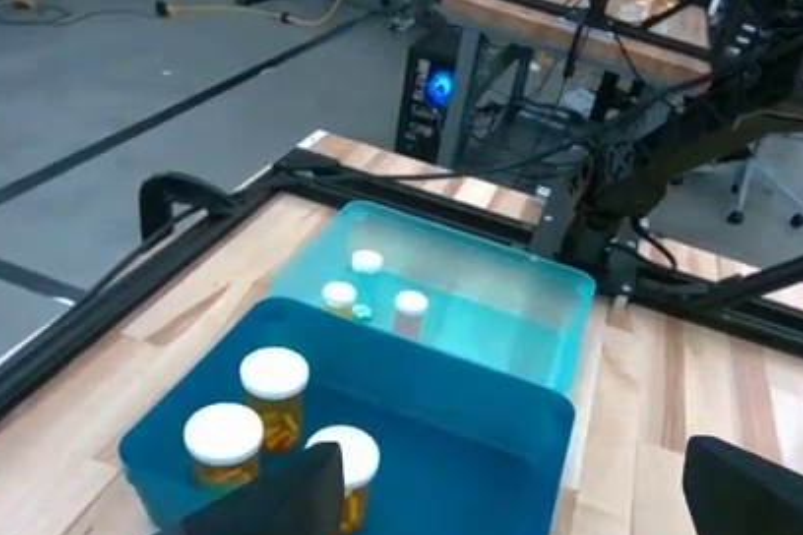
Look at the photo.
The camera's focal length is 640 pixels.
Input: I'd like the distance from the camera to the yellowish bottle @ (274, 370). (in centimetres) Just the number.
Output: 43.8
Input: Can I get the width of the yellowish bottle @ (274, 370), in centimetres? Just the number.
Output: 3.8
